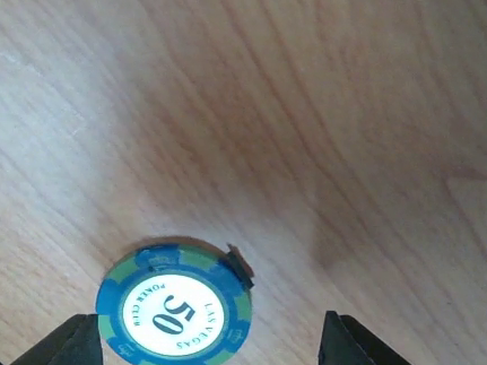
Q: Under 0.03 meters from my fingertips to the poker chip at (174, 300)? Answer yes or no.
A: Yes.
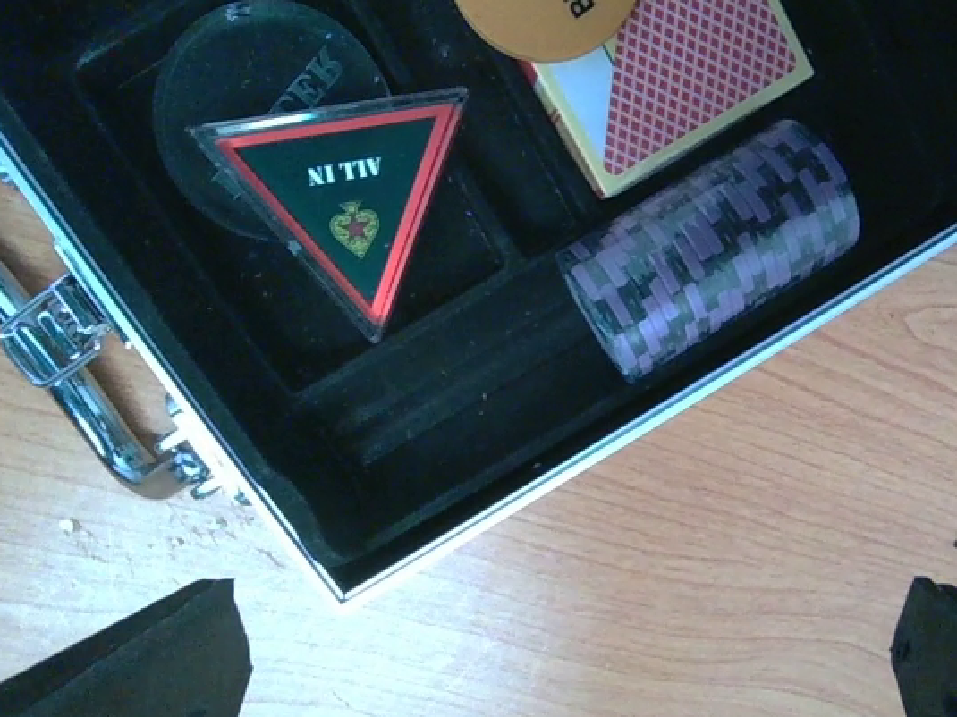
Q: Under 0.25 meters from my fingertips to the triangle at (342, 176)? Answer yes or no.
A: Yes.
